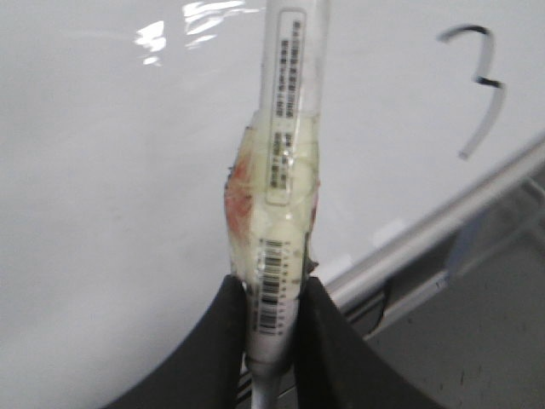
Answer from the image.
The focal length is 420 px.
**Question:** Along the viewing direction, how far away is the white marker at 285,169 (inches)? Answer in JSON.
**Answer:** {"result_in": 3.8}

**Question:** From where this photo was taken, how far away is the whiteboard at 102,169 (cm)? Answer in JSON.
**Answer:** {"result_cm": 19.8}

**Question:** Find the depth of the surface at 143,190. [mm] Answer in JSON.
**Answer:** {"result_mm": 207}

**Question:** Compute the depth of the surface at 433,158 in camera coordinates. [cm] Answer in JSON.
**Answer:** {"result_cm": 26.5}

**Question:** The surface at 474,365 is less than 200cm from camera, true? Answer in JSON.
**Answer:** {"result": true}

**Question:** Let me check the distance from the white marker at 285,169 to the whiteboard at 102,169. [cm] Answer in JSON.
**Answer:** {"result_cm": 13.1}

